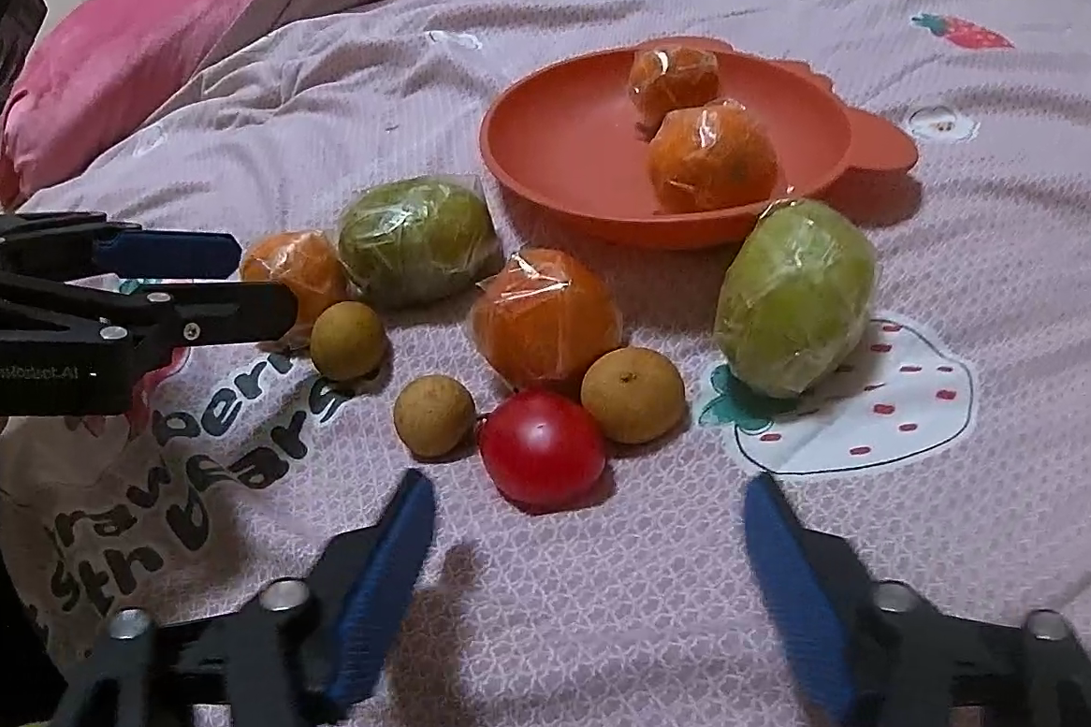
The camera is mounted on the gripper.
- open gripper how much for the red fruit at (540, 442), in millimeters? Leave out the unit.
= 29
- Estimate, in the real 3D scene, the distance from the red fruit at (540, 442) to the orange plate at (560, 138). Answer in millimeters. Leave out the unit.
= 150
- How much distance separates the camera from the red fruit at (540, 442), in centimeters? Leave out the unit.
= 13.5
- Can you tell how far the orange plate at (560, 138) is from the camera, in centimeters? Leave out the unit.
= 23.6
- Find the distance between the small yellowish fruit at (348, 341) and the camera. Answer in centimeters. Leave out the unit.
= 16.7
